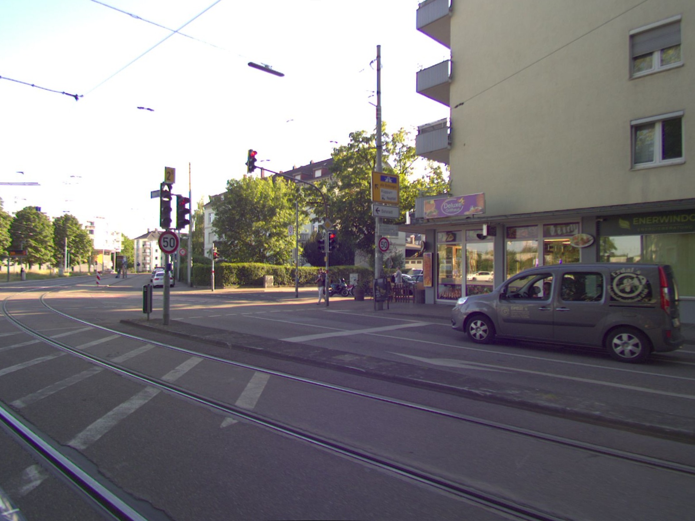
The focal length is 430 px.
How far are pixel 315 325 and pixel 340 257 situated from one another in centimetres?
3757

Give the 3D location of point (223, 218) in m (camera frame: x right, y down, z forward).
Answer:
(-11.08, -3.70, 38.09)

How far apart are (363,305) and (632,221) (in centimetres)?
1040

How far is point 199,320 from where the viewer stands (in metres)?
12.5

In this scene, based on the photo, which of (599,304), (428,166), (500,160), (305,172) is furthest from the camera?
(305,172)

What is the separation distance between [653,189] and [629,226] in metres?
1.21

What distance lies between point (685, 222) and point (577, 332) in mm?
7299

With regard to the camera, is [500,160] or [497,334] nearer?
[497,334]

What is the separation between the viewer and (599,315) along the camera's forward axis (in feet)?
27.0

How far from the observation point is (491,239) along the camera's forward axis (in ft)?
55.9

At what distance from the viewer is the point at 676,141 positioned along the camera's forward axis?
1576cm

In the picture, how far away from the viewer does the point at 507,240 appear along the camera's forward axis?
1663cm

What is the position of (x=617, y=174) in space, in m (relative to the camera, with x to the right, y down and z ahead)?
(8.33, -2.61, 14.05)

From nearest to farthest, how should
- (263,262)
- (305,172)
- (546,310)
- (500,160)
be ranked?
1. (546,310)
2. (500,160)
3. (263,262)
4. (305,172)

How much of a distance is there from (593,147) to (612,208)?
2.56 metres

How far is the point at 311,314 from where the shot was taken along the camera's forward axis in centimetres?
1504

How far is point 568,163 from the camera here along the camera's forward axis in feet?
49.4

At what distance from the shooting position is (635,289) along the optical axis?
798 centimetres

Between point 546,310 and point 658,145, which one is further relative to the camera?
point 658,145

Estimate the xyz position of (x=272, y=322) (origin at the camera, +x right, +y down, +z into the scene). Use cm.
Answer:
(-220, 174, 1241)

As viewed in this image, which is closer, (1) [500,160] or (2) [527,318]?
(2) [527,318]

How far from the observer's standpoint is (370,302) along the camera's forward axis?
812 inches

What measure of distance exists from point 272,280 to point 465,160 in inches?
887
